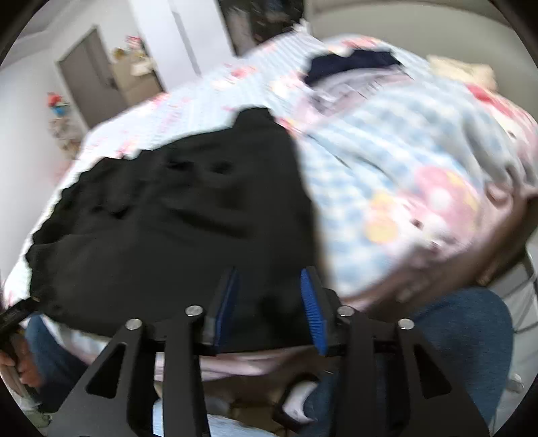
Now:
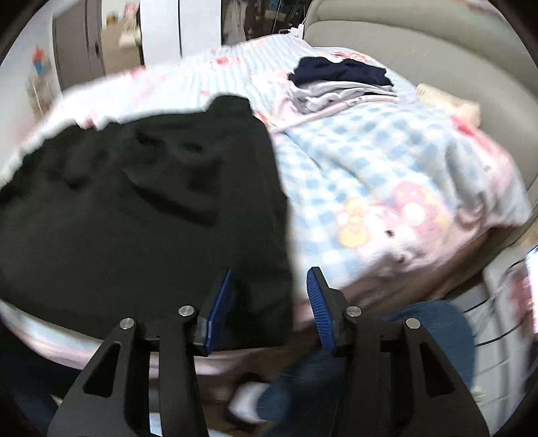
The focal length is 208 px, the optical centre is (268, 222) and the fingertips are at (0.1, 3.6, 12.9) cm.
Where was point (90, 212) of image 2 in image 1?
[136, 237]
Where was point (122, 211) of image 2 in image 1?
[165, 234]
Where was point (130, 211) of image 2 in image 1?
[170, 232]
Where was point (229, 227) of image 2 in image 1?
[258, 237]
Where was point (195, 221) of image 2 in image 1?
[230, 235]
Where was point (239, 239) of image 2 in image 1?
[267, 247]
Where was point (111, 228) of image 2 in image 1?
[154, 249]
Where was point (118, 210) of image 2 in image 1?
[161, 233]
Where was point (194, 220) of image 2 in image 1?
[230, 234]
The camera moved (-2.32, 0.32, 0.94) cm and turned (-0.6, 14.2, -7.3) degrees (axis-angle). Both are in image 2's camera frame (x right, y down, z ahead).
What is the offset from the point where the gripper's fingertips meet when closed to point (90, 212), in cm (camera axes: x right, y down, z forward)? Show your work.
Same point in image 1: (136, 237)
Lens distortion: too large to triangulate
Estimated depth ≈ 16.3 cm
Right of the camera ≈ -19.3 cm
Down from the camera ≈ -1.1 cm
Offset = (right, down, depth) - fingertips = (-19.3, -1.1, 16.3) - (0.1, 3.6, 12.9) = (-19.4, -4.7, 3.4) cm
Is that point where the fingertips would close? no
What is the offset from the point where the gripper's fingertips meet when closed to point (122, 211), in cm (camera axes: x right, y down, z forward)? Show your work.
Same point in image 1: (165, 234)
Lens distortion: too large to triangulate
Estimated depth ≈ 17.4 cm
Right of the camera ≈ -14.9 cm
Down from the camera ≈ -1.1 cm
Offset = (right, down, depth) - fingertips = (-14.9, -1.1, 17.4) - (0.1, 3.6, 12.9) = (-15.0, -4.7, 4.5) cm
Is that point where the fingertips would close? no
